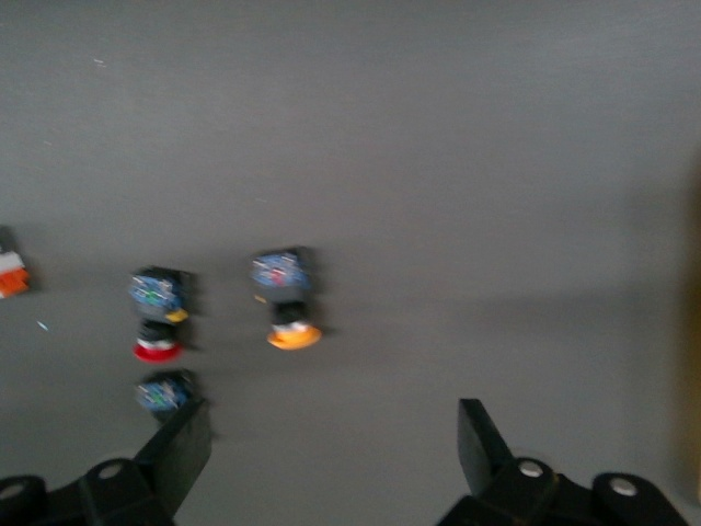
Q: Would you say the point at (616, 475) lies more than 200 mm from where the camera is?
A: no
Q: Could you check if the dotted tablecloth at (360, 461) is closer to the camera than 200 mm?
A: no dotted tablecloth visible
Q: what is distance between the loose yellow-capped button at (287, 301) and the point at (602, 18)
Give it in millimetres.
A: 298
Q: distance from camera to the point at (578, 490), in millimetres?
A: 102
